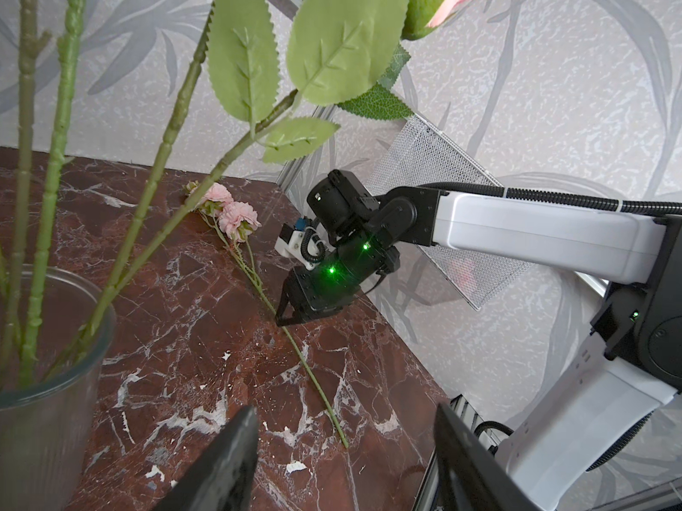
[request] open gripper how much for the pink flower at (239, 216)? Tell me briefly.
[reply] Edge to edge, the pink flower at (239, 216) spans 6.9 centimeters.
